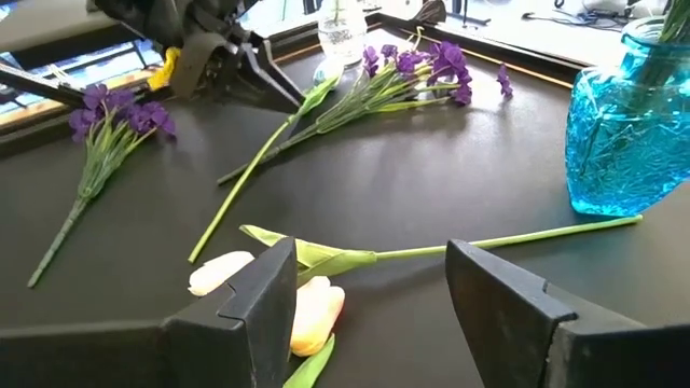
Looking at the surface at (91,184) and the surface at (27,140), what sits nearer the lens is the surface at (91,184).
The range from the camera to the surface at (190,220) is thirty-three centimetres.
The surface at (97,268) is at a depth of thirty centimetres.
